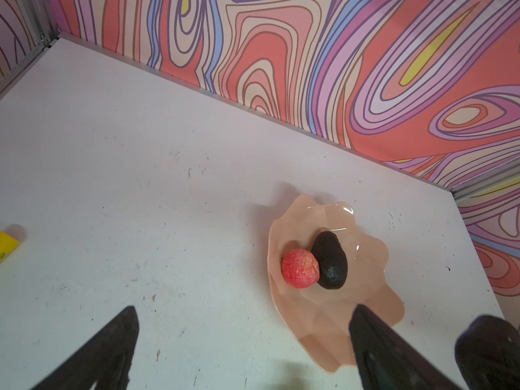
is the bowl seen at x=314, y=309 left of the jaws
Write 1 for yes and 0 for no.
0
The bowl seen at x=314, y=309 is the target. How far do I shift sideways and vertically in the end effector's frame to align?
It's 12.2 cm right and 23.7 cm down in the gripper's frame.
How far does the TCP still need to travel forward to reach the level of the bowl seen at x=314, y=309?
Estimated 18.5 cm.
